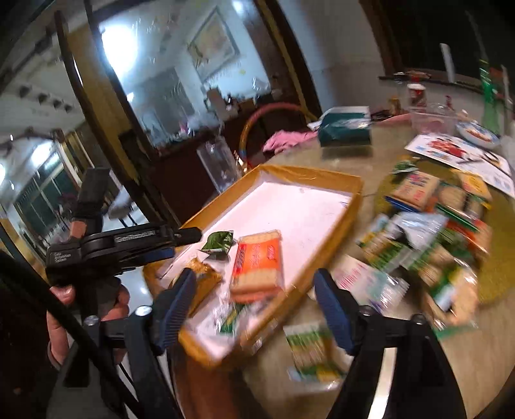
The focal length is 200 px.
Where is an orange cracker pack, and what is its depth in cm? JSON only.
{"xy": [259, 263], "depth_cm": 22.5}
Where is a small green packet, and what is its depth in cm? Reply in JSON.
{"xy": [219, 241], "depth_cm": 28.9}
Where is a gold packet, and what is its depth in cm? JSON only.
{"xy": [201, 279], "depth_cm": 24.4}
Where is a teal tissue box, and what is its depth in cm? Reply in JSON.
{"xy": [344, 127], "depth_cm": 41.7}
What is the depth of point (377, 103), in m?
1.22
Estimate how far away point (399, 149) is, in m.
0.40
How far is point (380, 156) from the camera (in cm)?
41.1
